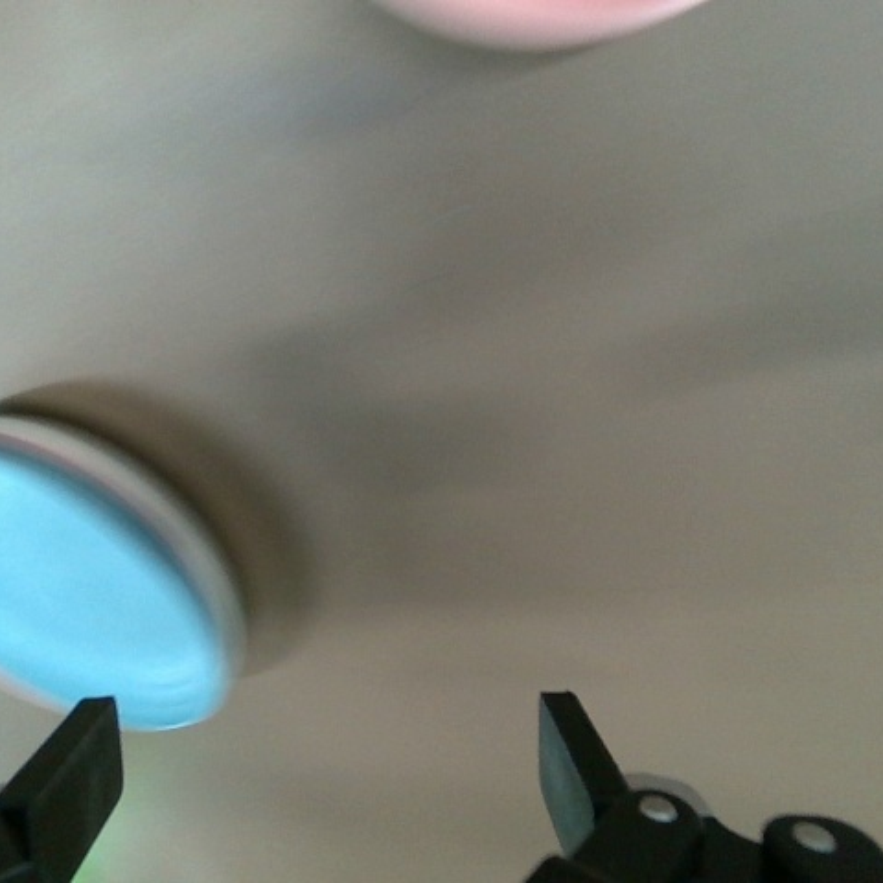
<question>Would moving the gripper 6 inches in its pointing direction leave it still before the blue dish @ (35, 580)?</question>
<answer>yep</answer>
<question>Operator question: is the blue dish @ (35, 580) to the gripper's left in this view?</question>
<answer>yep</answer>
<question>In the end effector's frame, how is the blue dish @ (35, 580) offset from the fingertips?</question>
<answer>left 6.6 inches / down 1.4 inches / forward 8.2 inches</answer>
